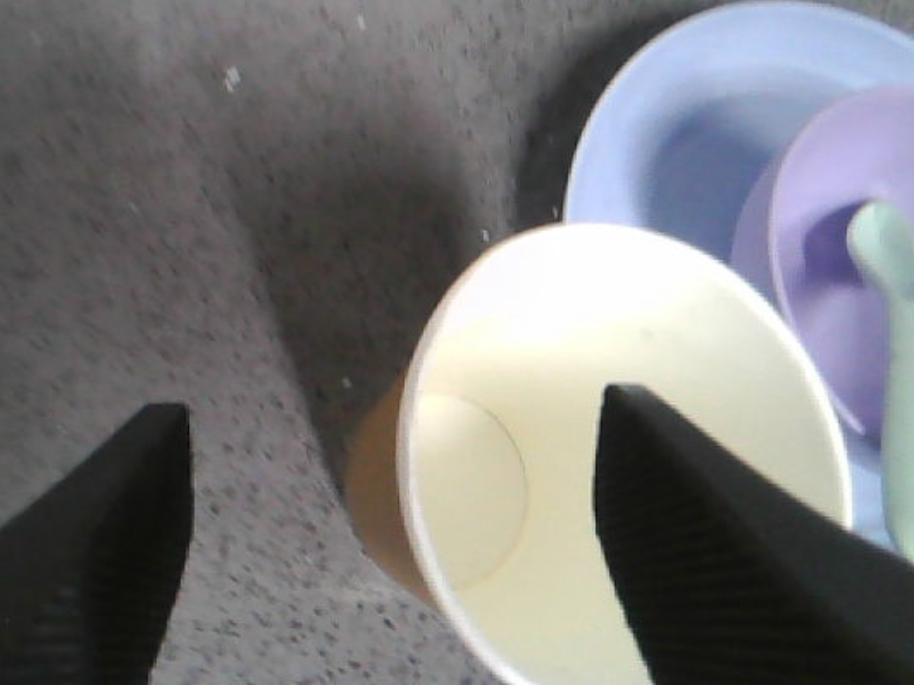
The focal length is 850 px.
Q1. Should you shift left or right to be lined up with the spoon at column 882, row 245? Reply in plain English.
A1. I'd say right.

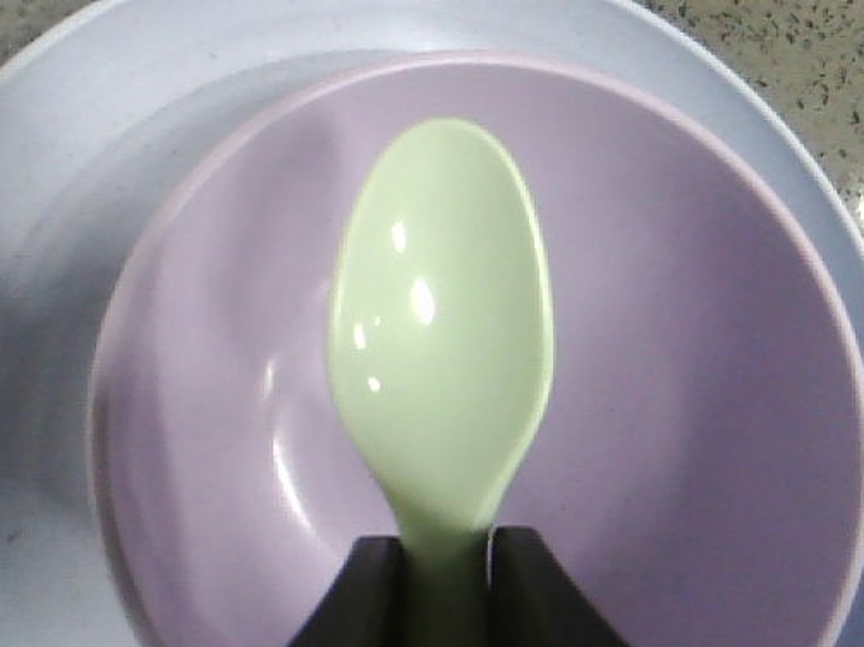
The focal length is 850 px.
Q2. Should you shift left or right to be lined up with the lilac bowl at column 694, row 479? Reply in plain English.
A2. I'd say right.

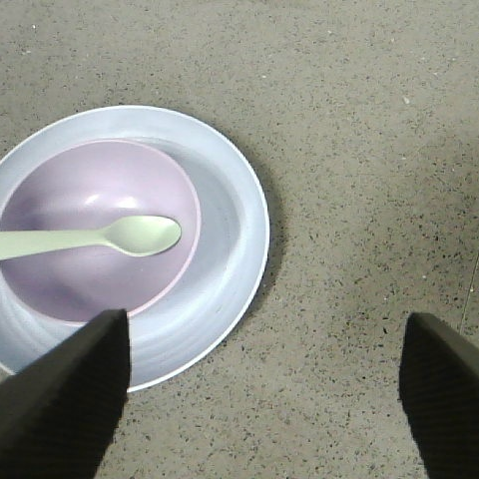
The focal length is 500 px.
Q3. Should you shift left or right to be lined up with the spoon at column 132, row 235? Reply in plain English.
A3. I'd say left.

